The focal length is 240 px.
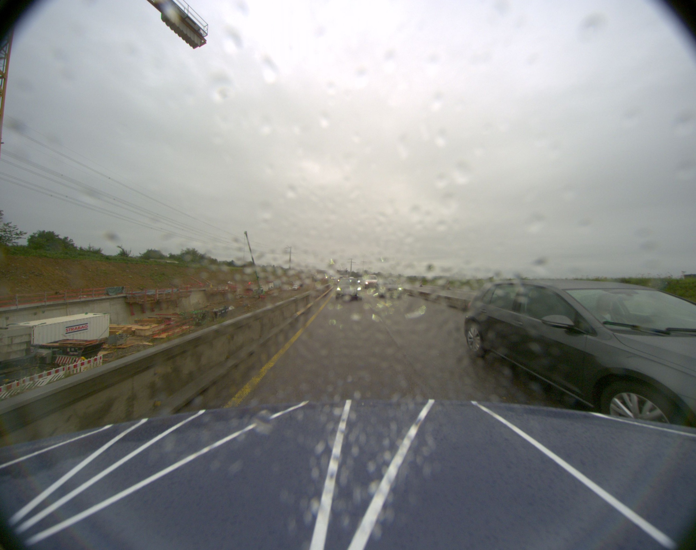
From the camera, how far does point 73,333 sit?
22727 millimetres

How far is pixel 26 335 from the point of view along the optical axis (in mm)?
15721

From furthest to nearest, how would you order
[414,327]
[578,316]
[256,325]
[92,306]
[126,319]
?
1. [126,319]
2. [92,306]
3. [414,327]
4. [256,325]
5. [578,316]

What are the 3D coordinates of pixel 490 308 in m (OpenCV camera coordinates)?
(2.79, 0.60, 4.82)

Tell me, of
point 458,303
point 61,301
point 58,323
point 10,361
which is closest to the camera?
point 458,303

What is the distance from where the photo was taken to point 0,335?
47.9 feet

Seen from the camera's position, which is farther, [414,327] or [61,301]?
[61,301]

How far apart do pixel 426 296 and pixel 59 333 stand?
31.5 metres

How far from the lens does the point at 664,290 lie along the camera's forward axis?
54.9 feet

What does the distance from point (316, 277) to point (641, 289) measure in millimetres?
23999

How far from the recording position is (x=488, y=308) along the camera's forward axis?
4871 millimetres

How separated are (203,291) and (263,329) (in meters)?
58.1

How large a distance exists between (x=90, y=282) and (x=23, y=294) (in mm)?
8888

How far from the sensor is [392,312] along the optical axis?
11.1 meters

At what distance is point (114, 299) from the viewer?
1357 inches

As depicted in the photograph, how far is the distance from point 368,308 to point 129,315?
41.3 m

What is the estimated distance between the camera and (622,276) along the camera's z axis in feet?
73.0

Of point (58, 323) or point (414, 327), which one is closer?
point (414, 327)

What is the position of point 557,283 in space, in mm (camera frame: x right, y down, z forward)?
(21866, 562, 25696)

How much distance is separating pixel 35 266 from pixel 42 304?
12.2 m

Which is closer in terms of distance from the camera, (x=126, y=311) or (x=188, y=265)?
(x=126, y=311)

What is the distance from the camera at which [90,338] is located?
2423 cm

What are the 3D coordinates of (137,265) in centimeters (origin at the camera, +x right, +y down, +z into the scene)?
(-4305, -245, 4969)
